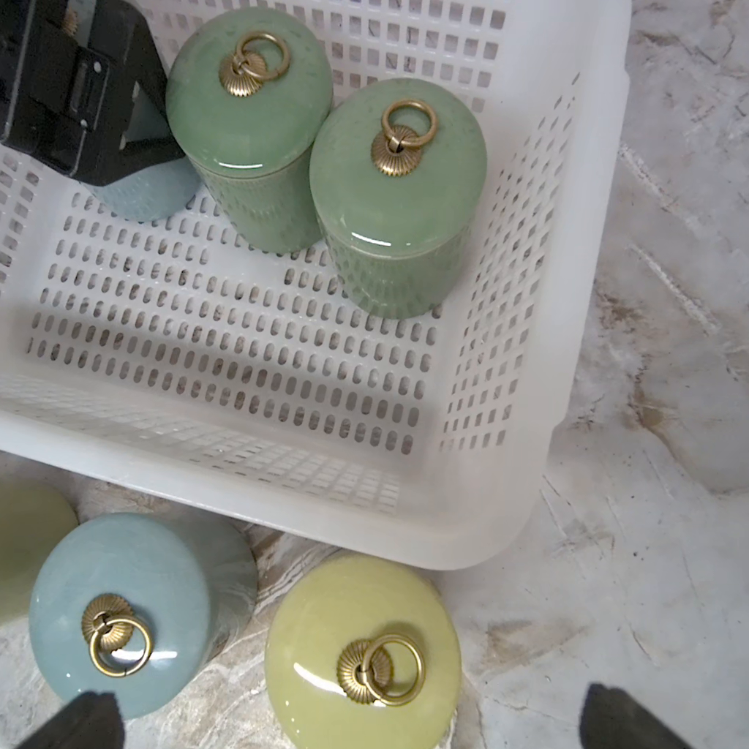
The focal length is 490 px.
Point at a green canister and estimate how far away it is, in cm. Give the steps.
Location: (249, 76)
Endpoints: (169, 122), (315, 134)
Size in the image = sqrt((315 - 169)^2 + (134 - 122)^2) = 146 px
Physical size ≈ 6.7 cm
Depth = focal length * physical size / size in the image = 490 * 6.7 / 146 = 22.5 cm
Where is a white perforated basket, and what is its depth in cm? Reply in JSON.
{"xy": [152, 356], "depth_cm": 30.6}
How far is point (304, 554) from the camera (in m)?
0.291
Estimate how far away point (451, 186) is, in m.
0.210
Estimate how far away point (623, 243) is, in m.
0.300
